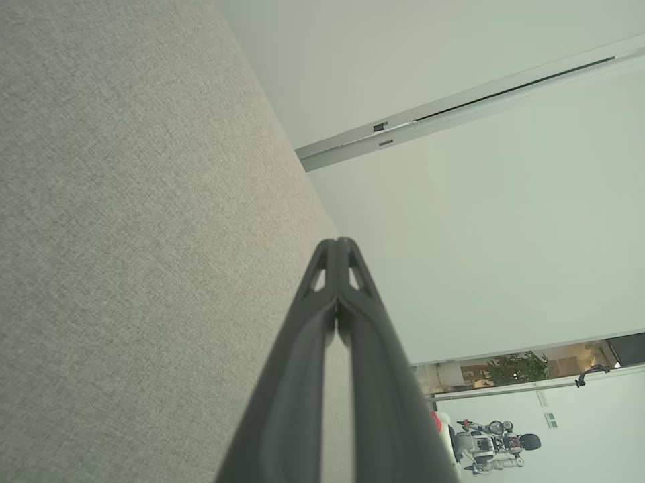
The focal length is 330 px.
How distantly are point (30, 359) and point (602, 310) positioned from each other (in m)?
1.463

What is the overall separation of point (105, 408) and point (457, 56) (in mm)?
779

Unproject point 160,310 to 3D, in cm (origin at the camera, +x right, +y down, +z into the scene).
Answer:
(-10.0, 4.3, 20.4)

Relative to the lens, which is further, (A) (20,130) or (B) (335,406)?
(B) (335,406)

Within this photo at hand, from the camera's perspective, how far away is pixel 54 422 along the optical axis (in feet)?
0.485

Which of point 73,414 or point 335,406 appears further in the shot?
point 335,406

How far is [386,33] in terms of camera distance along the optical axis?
63.4cm

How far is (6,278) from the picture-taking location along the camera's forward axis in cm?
13.6

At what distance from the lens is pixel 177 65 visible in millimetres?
259

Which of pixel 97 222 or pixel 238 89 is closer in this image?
pixel 97 222

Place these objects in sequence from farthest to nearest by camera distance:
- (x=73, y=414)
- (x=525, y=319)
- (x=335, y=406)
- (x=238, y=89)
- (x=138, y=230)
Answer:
1. (x=525, y=319)
2. (x=335, y=406)
3. (x=238, y=89)
4. (x=138, y=230)
5. (x=73, y=414)

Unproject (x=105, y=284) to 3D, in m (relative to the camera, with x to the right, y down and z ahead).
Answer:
(-0.116, 0.023, 0.174)

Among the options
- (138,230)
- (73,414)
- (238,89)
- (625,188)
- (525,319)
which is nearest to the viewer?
(73,414)

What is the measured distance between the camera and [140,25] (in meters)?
0.230

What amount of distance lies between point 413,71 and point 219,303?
0.651 metres

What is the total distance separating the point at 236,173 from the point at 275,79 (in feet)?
1.636

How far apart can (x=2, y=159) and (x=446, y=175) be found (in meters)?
0.848

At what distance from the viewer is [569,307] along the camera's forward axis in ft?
3.621

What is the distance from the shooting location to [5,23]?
146mm

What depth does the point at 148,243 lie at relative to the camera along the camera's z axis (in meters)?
0.203

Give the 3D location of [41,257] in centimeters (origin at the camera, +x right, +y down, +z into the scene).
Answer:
(-13.1, 0.8, 14.9)

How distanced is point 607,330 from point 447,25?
1216 mm

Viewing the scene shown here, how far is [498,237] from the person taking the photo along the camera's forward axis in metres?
0.947
